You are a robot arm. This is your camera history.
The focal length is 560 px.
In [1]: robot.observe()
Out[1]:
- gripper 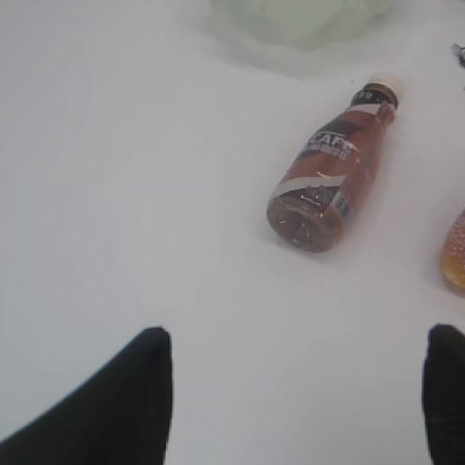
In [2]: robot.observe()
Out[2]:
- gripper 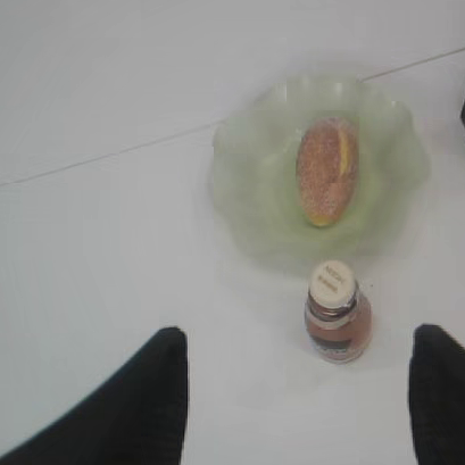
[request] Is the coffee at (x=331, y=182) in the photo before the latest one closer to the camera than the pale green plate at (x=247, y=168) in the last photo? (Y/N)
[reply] Y.
